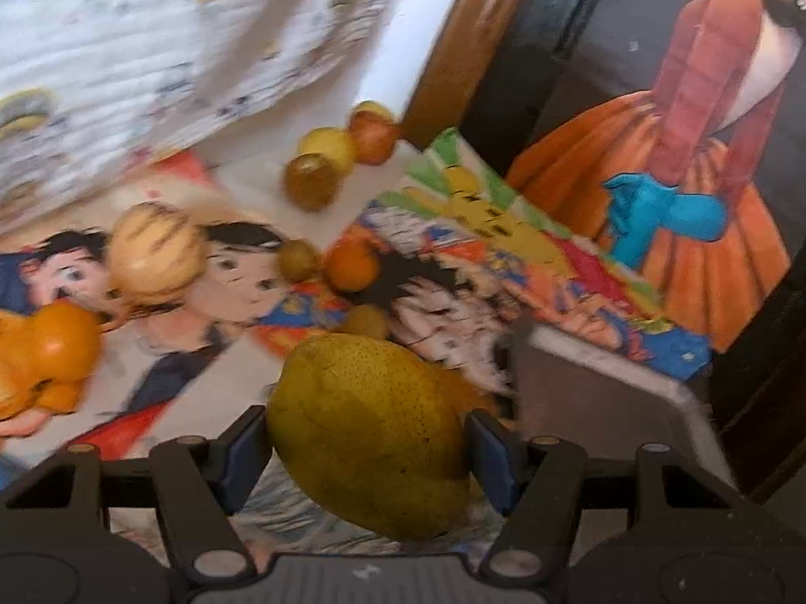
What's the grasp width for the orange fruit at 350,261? 36 mm.
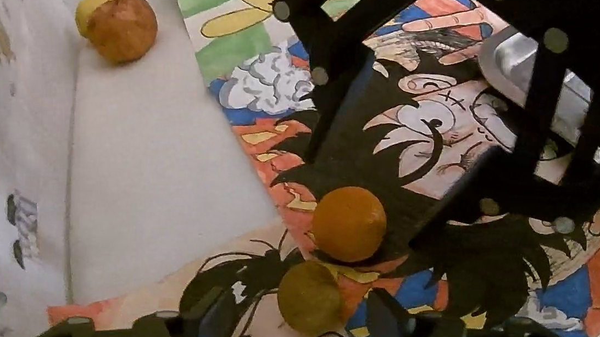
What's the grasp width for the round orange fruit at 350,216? 32 mm.
